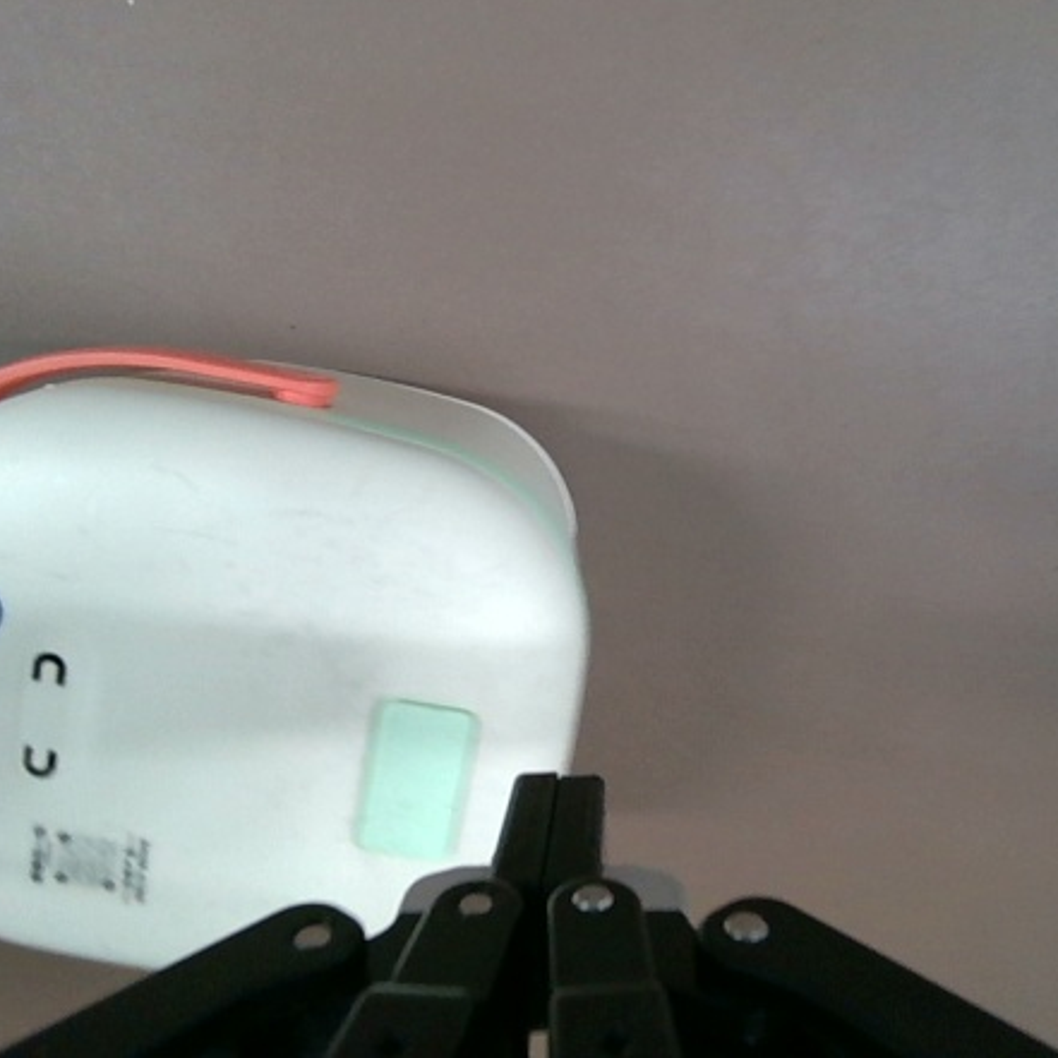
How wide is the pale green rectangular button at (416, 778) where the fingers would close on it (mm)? 26 mm.
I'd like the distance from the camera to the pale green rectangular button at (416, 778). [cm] 23.6 cm.
